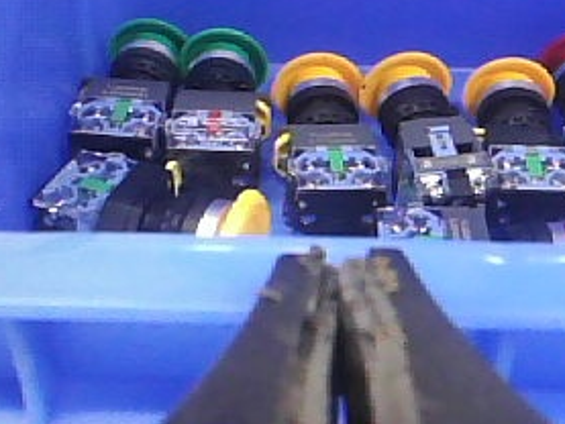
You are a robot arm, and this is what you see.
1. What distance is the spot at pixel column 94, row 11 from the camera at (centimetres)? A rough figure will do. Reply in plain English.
The distance between the camera and the spot at pixel column 94, row 11 comes out to 41 centimeters.
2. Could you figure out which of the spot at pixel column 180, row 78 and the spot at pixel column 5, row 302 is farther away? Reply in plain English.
Of the spot at pixel column 180, row 78 and the spot at pixel column 5, row 302, the one sitting further away is the spot at pixel column 180, row 78.
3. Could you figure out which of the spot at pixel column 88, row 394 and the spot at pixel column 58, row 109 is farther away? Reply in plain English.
Between the spot at pixel column 88, row 394 and the spot at pixel column 58, row 109, the one lying at greater depth is the spot at pixel column 58, row 109.
